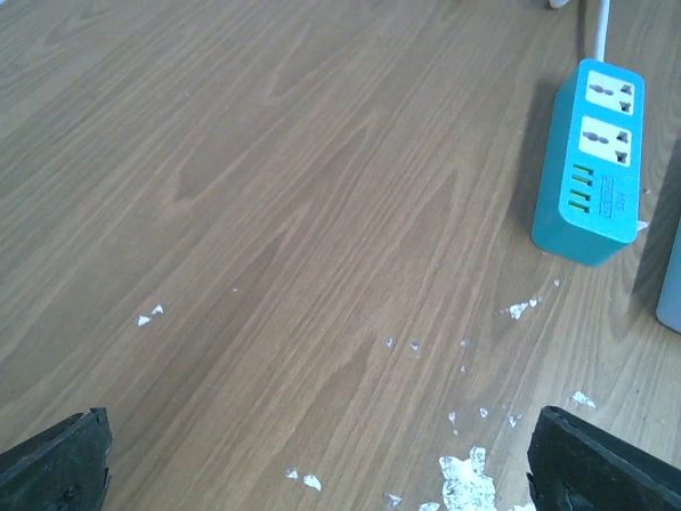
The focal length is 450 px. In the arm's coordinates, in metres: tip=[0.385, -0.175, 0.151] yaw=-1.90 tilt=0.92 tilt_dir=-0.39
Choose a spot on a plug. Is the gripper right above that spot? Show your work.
Plug: pixel (585, 217)
Going straight down, the gripper lands at: (295, 478)
Offset right in the image: about 0.170 m
Offset up in the image: about 0.139 m
Image right, in the arm's axes = (cos(yaw), sin(yaw)) = (cos(-1.90), sin(-1.90)) = (-0.323, -0.946)
Image up, in the arm's axes = (-sin(yaw), cos(yaw)) = (0.946, -0.323)
Move = offset right * image right + offset up * image up = 0.170 * (-0.323, -0.946) + 0.139 * (0.946, -0.323) = (0.077, -0.206) m
Goal = tip + move = (0.385, -0.175) + (0.077, -0.206) = (0.462, -0.381) m
Distance to move = sqrt(0.077^2 + (-0.206)^2) = 0.220 m
Lined up (within 0.02 m)? 0.220 >= 0.02, so no
